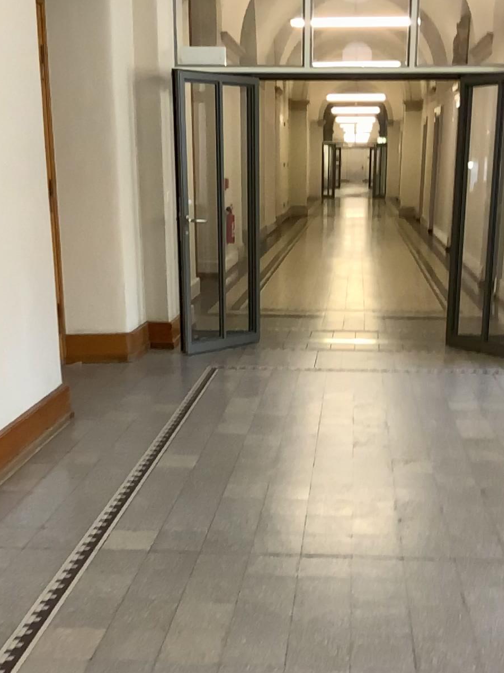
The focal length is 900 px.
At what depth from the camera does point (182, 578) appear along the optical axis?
327 cm

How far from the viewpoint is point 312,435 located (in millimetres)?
4928

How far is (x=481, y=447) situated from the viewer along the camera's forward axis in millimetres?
4667

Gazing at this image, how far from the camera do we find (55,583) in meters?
3.24

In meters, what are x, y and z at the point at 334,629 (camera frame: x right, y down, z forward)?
(0.27, 0.96, 2.88)

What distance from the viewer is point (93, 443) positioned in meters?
4.83

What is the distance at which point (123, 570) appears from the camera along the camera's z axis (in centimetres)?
334

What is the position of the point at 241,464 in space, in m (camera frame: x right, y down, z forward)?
(-0.05, 0.64, 4.49)

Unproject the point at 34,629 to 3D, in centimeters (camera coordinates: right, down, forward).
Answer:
(-71, 95, 291)

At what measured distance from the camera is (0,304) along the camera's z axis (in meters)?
4.42

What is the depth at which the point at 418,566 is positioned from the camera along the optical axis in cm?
332

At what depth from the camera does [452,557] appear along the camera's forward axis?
3391 mm
